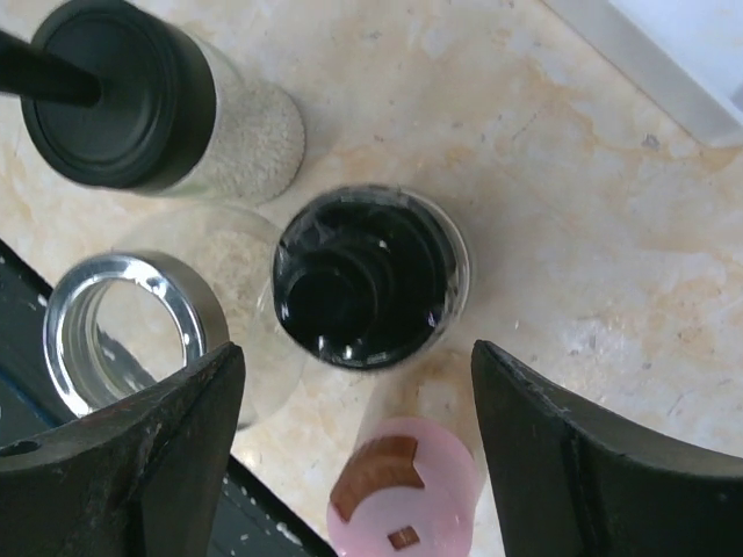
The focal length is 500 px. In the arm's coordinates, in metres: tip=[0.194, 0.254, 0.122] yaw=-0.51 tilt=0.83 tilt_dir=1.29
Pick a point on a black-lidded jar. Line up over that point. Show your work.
Black-lidded jar: at (344, 272)
Where the gripper would land: (357, 351)
Gap right in the picture ≈ 0.005 m, after correcting for the viewing angle (in raw pixels, the point is left of the landing spot)
Gap up in the picture ≈ 0.026 m
Picture right, in the arm's axes = (cos(yaw), sin(yaw)) = (cos(-0.51), sin(-0.51)) = (0.873, -0.488)
Picture up, in the arm's axes = (-sin(yaw), cos(yaw)) = (0.488, 0.873)
Move = gap right × picture right + gap up × picture up = 0.005 × (0.873, -0.488) + 0.026 × (0.488, 0.873) = (0.017, 0.020) m
Target = tip + move = (0.194, 0.254) + (0.017, 0.020) = (0.211, 0.274) m
Length of the move = √(0.017² + 0.020²) = 0.026 m
Lined up to begin with (within 0.02 m)? 0.026 ≥ 0.02, so no
